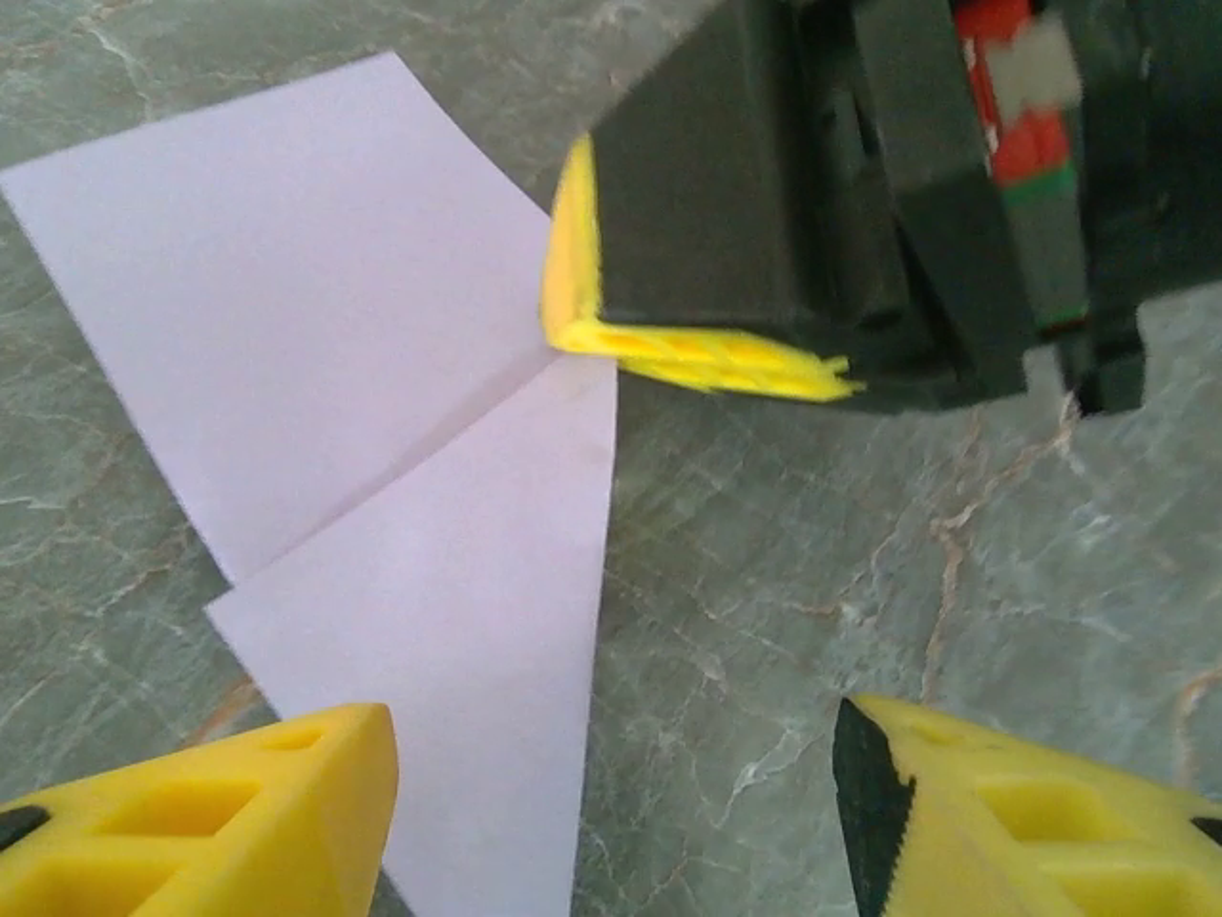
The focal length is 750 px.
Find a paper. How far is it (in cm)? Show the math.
Position in the image: (294, 268)
Endpoints: (112, 382), (489, 164)
Apparent size = √((489 - 112)² + (382 - 164)²) = 435 px
Physical size ≈ 10.9 cm
Distance from the camera = focal length × physical size / apparent size = 750 × 10.9 / 435 = 18.8 cm
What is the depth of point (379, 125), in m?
0.206
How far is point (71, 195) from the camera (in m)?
0.181
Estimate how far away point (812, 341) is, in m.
0.105
